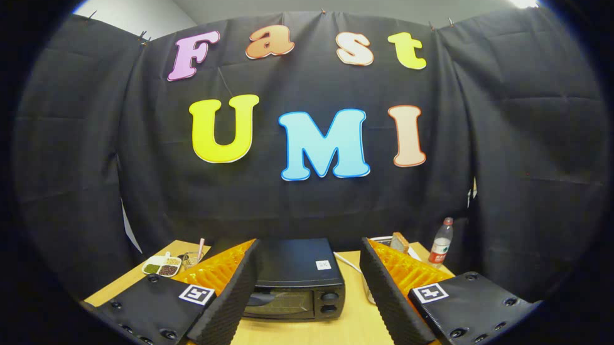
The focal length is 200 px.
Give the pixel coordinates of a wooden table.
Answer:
(309, 344)

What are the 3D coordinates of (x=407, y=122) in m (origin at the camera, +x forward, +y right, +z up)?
(0.776, 0.438, 0.243)

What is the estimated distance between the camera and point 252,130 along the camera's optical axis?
30.20 inches

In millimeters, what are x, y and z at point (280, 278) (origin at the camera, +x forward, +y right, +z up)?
(360, -57, -253)

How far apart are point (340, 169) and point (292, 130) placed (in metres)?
0.258

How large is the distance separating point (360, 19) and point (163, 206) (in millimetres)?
1475

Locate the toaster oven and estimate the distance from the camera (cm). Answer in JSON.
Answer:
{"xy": [296, 281], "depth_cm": 35.1}

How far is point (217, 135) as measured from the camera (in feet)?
2.490

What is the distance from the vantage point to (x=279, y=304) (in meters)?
0.338

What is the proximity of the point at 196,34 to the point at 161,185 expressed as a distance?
936mm

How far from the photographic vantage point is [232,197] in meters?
0.773

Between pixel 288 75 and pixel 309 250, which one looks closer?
pixel 309 250

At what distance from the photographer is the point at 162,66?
70.8cm

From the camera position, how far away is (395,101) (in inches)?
30.67

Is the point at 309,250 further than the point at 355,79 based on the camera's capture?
No

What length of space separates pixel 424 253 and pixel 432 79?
93.1 cm

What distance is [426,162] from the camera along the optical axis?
31.38 inches

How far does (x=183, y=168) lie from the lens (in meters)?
0.751

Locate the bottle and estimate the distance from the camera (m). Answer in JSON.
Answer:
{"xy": [441, 242], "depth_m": 0.515}

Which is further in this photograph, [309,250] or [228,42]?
[228,42]
